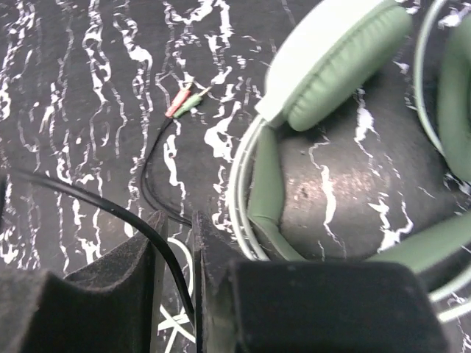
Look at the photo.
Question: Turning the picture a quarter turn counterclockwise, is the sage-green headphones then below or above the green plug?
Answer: above

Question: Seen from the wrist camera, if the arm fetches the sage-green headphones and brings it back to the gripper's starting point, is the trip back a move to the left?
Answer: yes

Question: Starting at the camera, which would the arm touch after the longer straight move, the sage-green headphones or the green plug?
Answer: the green plug

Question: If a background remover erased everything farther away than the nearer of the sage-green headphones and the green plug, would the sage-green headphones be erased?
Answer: no

